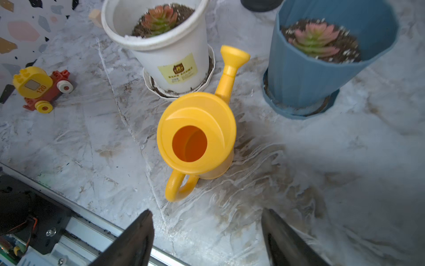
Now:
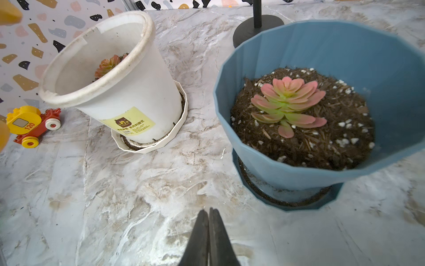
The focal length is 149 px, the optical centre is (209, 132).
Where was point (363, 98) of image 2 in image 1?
[354, 37]
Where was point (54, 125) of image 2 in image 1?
[67, 87]
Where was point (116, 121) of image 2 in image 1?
[174, 67]
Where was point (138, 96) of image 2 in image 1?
[196, 43]
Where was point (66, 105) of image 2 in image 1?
[154, 47]
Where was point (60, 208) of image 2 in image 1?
[114, 155]
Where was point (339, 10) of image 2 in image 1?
out of view
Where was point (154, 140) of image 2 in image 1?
[191, 89]
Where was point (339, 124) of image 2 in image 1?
[344, 52]
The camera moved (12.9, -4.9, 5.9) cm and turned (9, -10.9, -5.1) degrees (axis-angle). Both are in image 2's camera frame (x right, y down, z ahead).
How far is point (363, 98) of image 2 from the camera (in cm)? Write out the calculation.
Same point in image 1: (354, 37)
Lens distortion: small, but non-square pixels can throw off triangulation
Depth ≈ 13.4 cm
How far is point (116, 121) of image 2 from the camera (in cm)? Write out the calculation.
Same point in image 1: (174, 67)
Lens distortion: small, but non-square pixels can throw off triangulation
Depth ≈ 21.1 cm
